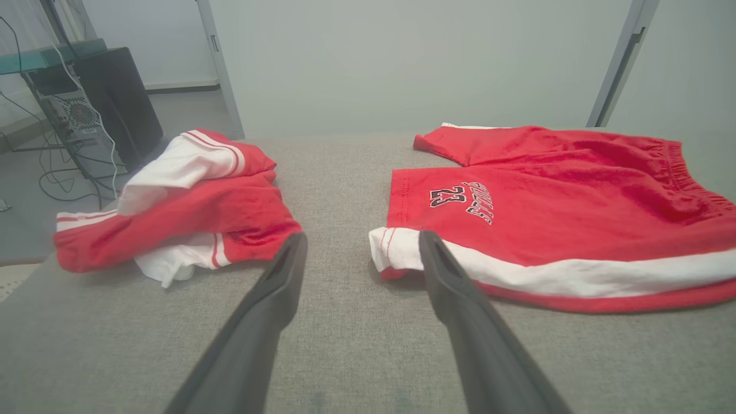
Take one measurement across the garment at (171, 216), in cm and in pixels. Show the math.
Real size ≈ 9.6 cm
Edges: (156, 158), (188, 277)
Size in the image = sqrt((188 - 156)^2 + (277 - 158)^2) = 123 px
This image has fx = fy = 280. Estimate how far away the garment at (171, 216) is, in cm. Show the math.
Distance = focal length * real size / size in the image = 280 * 9.6 / 123 = 21.9 cm
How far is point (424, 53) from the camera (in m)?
0.665
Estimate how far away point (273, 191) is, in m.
0.237
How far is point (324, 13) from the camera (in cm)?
61.5
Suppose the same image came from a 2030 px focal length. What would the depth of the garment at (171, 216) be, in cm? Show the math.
Distance = focal length * real size / size in the image = 2030 * 9.6 / 123 = 158.4 cm
